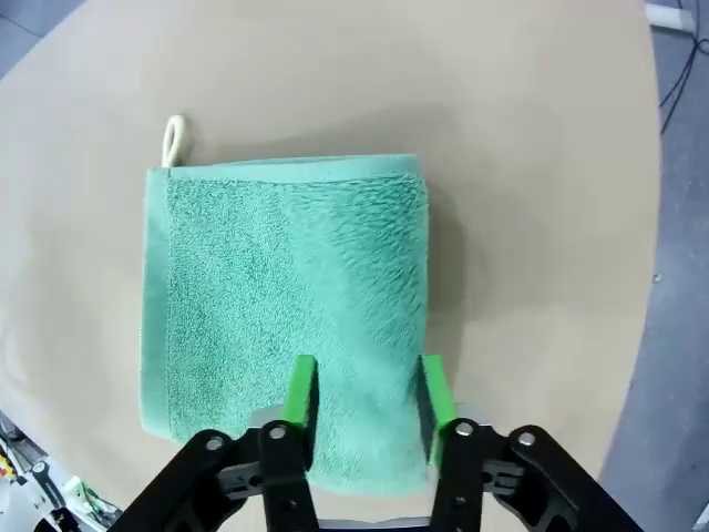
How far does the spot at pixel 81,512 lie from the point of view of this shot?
Roughly 84.6cm
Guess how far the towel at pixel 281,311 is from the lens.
Roughly 18.8cm
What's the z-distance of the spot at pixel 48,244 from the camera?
Roughly 31.8cm
